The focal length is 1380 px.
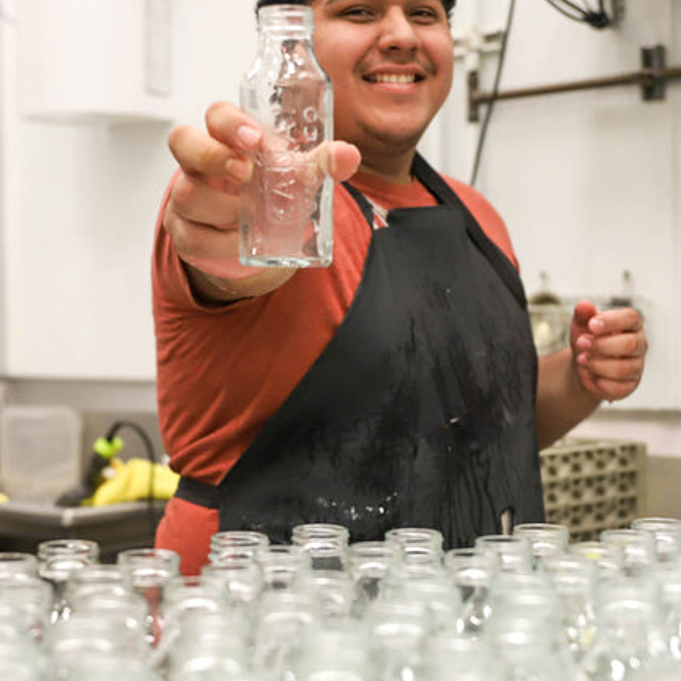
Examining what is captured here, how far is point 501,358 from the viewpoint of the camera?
6.62 ft

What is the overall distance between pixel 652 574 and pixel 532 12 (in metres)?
2.43

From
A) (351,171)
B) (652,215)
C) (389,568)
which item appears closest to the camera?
(389,568)

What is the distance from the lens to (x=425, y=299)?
6.36 ft

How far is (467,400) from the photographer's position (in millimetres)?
1940

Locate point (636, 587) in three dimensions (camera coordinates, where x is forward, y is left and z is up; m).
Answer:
(1.01, -0.22, -0.18)

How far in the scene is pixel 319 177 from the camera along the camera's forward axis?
1.47 meters

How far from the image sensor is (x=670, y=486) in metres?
3.05

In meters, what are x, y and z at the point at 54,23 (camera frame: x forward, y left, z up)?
(3.80, 0.78, 0.86)

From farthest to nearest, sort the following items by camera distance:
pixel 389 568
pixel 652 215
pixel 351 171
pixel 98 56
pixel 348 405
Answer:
pixel 98 56 > pixel 652 215 > pixel 348 405 > pixel 351 171 > pixel 389 568

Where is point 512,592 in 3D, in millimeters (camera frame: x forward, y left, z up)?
(1025, -129, -189)

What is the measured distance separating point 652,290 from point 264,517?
5.21 feet

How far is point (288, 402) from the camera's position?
178cm

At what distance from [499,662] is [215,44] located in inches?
129

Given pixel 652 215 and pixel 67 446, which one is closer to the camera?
pixel 652 215

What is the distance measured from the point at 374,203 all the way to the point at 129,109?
1985 millimetres

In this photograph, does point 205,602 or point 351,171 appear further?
point 351,171

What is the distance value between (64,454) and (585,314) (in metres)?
2.46

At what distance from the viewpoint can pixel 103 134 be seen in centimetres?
426

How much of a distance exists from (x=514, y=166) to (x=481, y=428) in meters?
1.51

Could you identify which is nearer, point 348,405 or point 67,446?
point 348,405

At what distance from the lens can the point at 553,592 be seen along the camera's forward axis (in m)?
1.05

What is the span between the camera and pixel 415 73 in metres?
1.98
